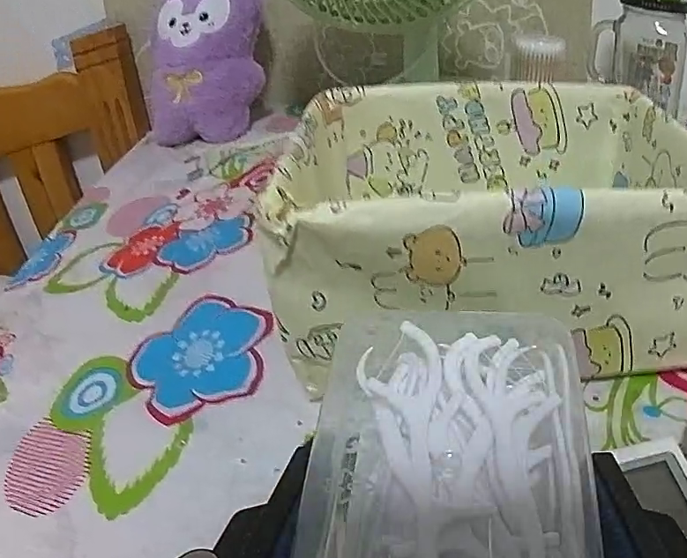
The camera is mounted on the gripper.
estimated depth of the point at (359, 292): 0.205 m
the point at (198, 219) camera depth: 0.424 m
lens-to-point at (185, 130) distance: 0.571 m
